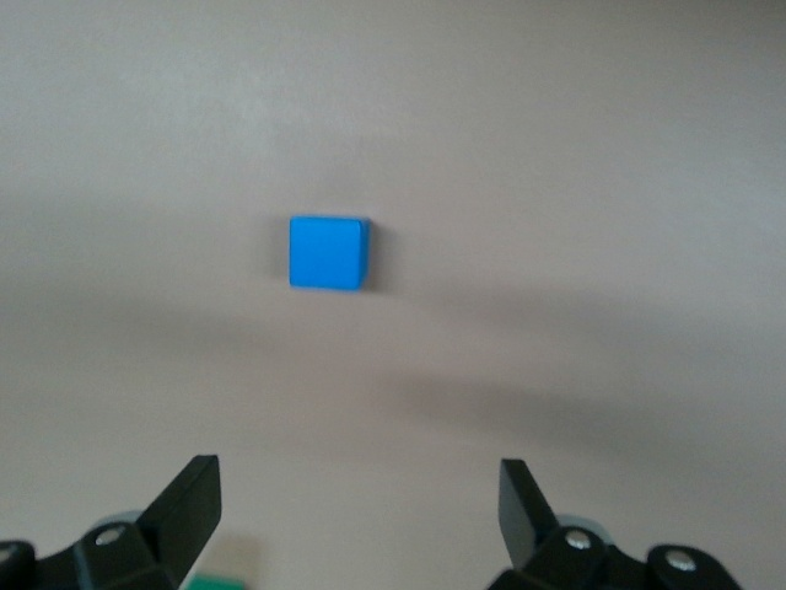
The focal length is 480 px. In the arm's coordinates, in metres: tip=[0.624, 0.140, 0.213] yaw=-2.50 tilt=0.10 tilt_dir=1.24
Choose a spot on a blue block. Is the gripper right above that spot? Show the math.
Blue block: at (328, 246)
Going straight down, the gripper lands at: (402, 324)
Gap right in the picture ≈ -0.047 m
Gap up in the picture ≈ 0.066 m
Picture right, in the arm's axes = (cos(yaw), sin(yaw)) = (cos(-2.50), sin(-2.50)) = (-0.801, -0.598)
Picture up, in the arm's axes = (-sin(yaw), cos(yaw)) = (0.598, -0.801)
Move = gap right × picture right + gap up × picture up = -0.047 × (-0.801, -0.598) + 0.066 × (0.598, -0.801) = (0.077, -0.025) m
New position = tip + move = (0.624, 0.140) + (0.077, -0.025) = (0.701, 0.115) m
Distance to move = √(0.077² + (-0.025)²) = 0.081 m
Lined up (within 0.02 m)? 0.081 ≥ 0.02, so no
